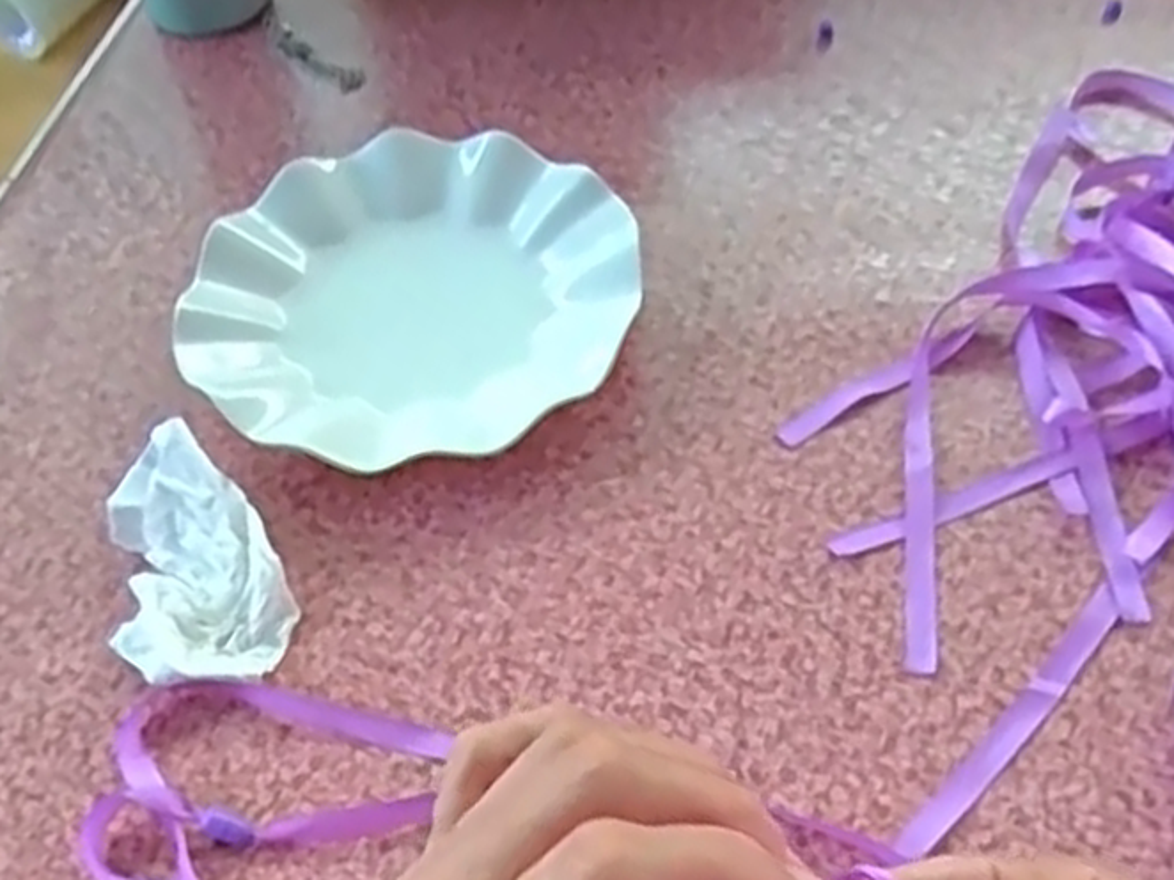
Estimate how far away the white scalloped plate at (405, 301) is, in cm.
51.1
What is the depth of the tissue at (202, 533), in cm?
43.3
